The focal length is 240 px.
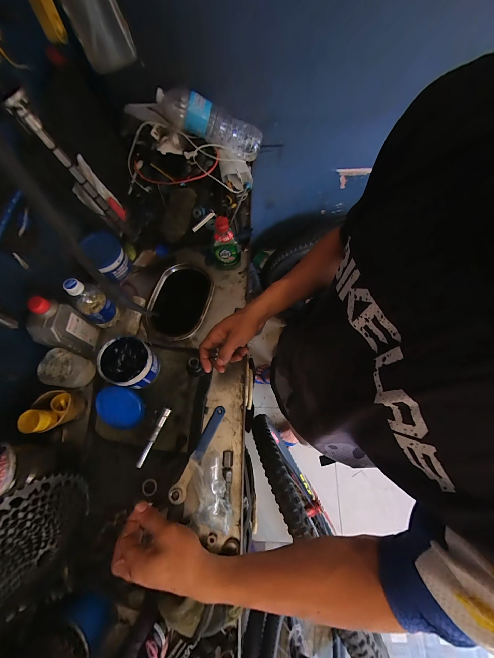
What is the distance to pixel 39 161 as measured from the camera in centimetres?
45.5

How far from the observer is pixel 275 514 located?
4.012 ft

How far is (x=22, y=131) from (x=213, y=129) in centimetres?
50.2

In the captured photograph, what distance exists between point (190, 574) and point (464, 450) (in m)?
0.334

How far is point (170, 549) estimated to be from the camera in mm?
311

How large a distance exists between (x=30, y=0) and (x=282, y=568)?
1.058m

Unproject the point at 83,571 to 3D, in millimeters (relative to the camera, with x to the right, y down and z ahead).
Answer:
(-291, 431, 435)

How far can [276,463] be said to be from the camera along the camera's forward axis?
68.7 centimetres

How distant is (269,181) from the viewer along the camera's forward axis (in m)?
0.961

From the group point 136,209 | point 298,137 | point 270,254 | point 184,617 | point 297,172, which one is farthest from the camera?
point 270,254

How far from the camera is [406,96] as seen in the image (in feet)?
2.688

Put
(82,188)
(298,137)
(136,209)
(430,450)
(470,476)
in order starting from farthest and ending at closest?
1. (298,137)
2. (136,209)
3. (82,188)
4. (430,450)
5. (470,476)

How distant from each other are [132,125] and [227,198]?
365 mm

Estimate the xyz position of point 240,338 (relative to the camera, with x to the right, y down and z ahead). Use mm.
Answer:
(-12, 17, 440)

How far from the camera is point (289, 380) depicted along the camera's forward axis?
20.42 inches

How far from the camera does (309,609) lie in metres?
0.277

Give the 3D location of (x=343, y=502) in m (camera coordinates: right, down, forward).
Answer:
(0.498, 0.902, 1.269)

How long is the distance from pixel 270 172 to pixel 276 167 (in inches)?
1.07

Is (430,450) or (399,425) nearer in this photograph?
(430,450)

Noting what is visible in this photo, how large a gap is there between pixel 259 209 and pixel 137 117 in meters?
0.523

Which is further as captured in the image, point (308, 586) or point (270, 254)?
point (270, 254)

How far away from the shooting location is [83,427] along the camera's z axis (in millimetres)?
545

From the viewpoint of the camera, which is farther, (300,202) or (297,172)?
(300,202)
